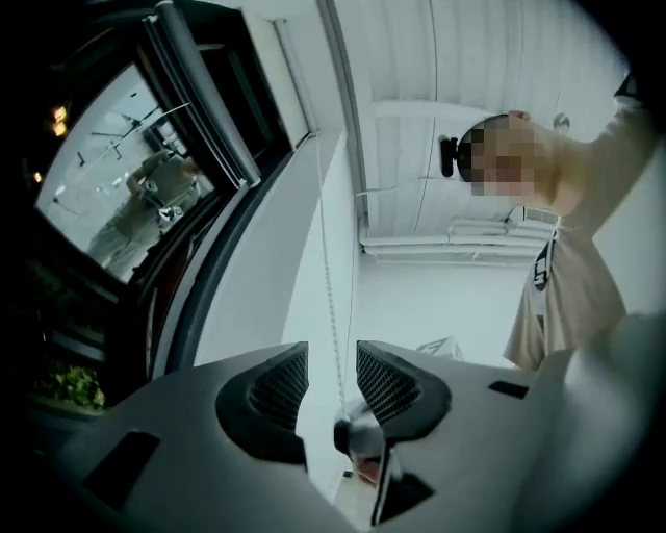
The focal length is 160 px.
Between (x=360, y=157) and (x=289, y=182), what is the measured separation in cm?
101.5

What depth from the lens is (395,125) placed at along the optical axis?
3.079 ft

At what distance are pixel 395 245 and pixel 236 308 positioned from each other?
5.375 ft

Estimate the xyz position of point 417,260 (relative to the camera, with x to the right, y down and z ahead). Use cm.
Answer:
(104.9, -7.1, 182.6)

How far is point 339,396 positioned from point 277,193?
3.400 feet

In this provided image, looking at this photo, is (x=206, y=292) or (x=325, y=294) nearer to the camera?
(x=206, y=292)

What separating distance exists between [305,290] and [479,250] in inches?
81.51

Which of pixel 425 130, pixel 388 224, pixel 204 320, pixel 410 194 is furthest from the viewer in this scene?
pixel 388 224

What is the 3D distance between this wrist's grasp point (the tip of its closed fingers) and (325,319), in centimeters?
43.8

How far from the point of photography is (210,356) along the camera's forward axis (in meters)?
0.268

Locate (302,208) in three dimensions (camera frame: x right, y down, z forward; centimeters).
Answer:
(-9.2, -17.0, 44.2)

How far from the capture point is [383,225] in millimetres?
1888

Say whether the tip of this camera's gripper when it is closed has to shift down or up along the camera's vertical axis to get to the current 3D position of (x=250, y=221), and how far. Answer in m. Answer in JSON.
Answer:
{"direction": "up", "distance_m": 0.205}

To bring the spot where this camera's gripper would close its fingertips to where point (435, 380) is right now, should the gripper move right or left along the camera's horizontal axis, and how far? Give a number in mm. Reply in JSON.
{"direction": "right", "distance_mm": 36}

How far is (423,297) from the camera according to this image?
1642mm

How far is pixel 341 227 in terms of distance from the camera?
843mm

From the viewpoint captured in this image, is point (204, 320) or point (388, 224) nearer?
point (204, 320)

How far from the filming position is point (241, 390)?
0.053 m

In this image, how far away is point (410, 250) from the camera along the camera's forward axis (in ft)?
5.364

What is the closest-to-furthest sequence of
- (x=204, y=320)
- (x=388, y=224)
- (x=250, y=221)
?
(x=204, y=320) < (x=250, y=221) < (x=388, y=224)

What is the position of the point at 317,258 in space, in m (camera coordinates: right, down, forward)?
(-0.046, -0.023, 0.458)

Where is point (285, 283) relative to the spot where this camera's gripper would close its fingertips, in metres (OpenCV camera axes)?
(-0.108, -0.017, 0.210)

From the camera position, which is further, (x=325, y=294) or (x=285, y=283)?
(x=325, y=294)

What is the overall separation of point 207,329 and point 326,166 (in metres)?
0.668

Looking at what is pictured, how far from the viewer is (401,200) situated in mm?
1540

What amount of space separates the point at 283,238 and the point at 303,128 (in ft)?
2.824

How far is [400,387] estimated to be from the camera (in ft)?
0.211
